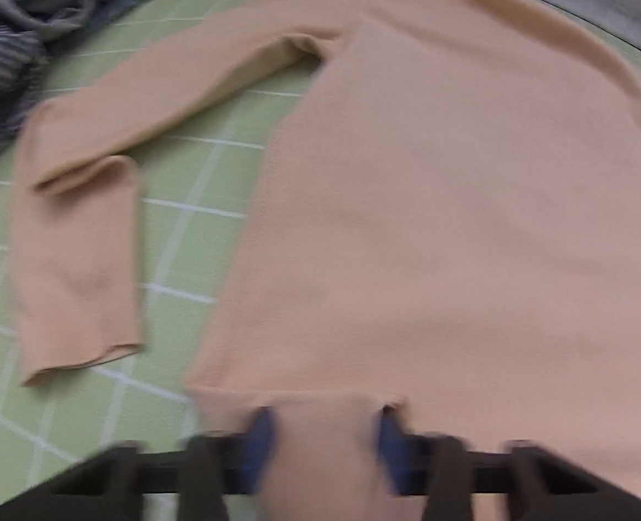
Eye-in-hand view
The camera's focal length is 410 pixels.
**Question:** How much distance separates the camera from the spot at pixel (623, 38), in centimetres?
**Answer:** 33.7cm

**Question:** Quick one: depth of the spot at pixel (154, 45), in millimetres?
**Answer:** 281mm

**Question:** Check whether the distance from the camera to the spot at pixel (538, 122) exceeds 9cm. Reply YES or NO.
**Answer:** YES

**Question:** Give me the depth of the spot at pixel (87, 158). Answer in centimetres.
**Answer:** 20.4cm

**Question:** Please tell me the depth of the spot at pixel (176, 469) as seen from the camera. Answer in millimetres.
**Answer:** 78mm

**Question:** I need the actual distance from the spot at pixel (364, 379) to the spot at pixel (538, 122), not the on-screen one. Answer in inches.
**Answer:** 8.1in

